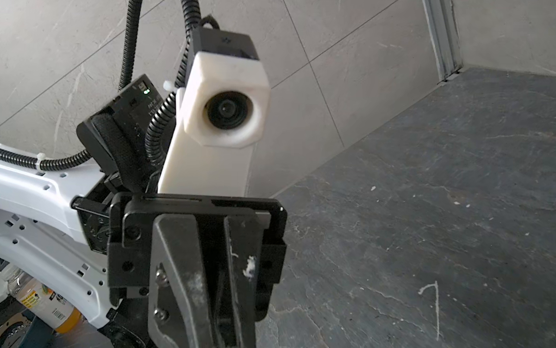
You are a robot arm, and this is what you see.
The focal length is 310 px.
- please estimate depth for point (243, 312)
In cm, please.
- 12.1cm
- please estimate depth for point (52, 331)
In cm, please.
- 67.3cm
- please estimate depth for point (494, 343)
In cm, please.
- 34.0cm
